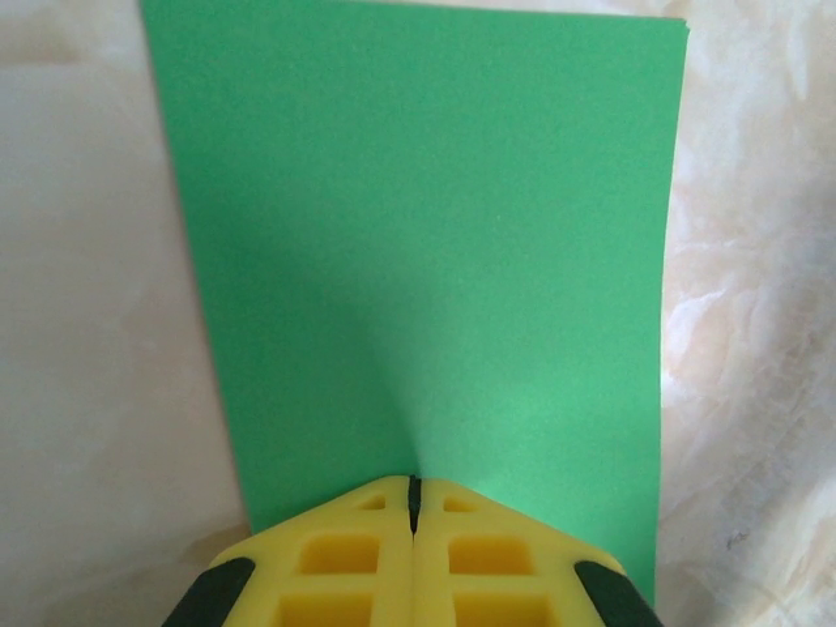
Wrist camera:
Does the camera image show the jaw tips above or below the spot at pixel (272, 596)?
above
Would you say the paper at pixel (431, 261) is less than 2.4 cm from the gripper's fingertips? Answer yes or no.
no
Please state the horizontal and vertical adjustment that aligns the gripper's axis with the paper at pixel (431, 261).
right by 0.3 cm / up by 4.4 cm
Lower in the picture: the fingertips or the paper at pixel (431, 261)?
the fingertips
